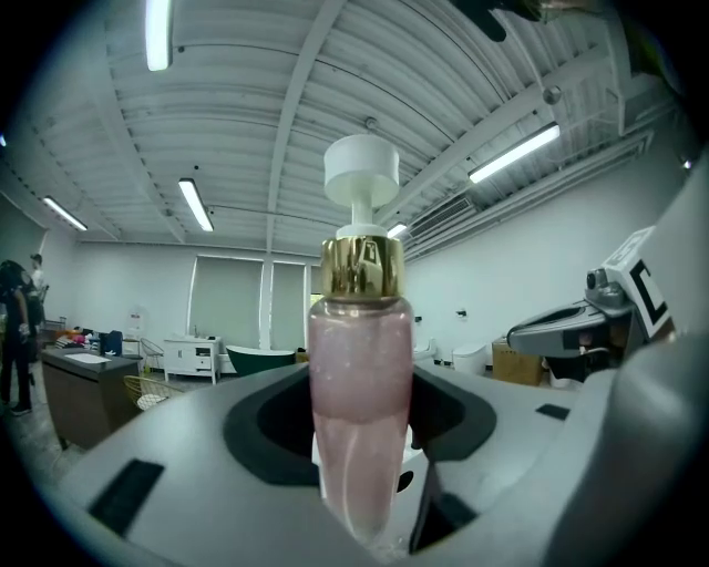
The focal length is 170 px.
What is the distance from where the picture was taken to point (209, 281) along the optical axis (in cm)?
283.9

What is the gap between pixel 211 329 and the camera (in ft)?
8.797

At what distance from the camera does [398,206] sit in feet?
7.448

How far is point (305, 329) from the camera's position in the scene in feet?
12.120

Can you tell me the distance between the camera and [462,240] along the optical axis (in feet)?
9.392

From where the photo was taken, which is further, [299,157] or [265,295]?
[265,295]

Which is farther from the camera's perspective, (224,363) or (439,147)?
(224,363)

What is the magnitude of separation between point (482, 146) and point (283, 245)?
12.813 ft

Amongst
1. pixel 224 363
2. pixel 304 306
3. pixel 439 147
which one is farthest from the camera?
pixel 304 306

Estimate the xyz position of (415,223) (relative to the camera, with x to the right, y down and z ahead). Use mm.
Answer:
(1079, -1082, 2879)

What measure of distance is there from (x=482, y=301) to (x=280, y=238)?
13.447ft

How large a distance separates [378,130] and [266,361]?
3.610 metres

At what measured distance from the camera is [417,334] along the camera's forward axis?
3.776 meters

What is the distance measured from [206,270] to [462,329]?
17.427 feet

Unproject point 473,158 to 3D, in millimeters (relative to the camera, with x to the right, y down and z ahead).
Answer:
(1450, -1538, 1548)

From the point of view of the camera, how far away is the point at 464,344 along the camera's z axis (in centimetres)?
271.2

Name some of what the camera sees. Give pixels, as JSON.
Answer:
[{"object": "bottle", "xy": [358, 388]}]

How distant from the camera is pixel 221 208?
210.8cm
